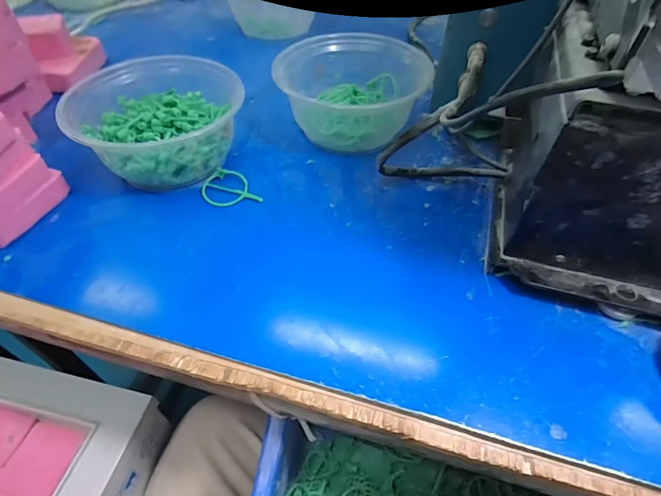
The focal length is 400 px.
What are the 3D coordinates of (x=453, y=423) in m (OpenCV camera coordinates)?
(0.065, 0.093, 0.213)

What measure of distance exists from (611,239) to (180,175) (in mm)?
305

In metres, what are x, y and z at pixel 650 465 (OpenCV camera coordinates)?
(0.159, 0.108, 0.199)

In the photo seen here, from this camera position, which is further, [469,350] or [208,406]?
[208,406]

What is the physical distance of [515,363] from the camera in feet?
0.764

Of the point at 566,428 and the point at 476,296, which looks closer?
the point at 566,428

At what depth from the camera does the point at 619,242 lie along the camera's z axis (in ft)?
0.762

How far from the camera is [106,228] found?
296mm

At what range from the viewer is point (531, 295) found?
0.874 feet

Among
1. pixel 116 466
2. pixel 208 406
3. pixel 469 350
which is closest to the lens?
pixel 469 350

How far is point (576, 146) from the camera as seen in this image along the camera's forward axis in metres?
0.195

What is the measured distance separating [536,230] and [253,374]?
0.623 feet

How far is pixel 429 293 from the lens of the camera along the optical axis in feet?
0.882

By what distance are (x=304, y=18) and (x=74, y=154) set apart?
33.0 cm

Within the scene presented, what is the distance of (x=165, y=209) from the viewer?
0.311 m

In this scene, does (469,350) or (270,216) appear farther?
(270,216)

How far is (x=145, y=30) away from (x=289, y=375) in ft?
1.692

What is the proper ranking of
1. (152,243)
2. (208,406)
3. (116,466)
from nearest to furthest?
1. (152,243)
2. (116,466)
3. (208,406)

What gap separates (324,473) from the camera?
30.4 centimetres

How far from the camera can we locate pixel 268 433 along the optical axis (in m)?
0.264

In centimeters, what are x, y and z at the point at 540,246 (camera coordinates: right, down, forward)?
(13.2, -0.1, 25.2)

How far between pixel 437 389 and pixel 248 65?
41.8 centimetres

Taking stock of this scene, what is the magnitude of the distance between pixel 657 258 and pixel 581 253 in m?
0.039
